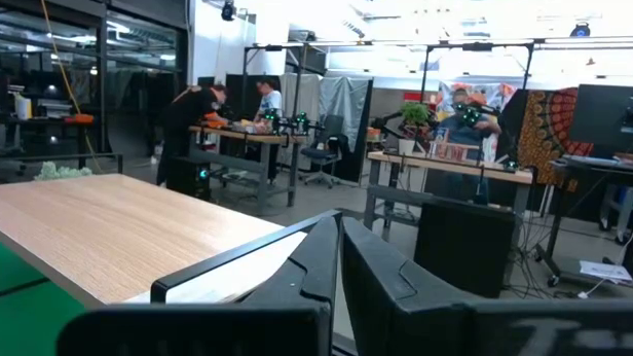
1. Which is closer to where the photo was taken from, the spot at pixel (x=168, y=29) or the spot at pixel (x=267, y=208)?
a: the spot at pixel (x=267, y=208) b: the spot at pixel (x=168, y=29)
a
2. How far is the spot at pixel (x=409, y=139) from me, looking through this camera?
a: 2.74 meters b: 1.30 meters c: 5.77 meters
a
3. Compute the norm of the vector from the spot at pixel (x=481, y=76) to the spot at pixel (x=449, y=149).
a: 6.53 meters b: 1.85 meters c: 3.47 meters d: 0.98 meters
b
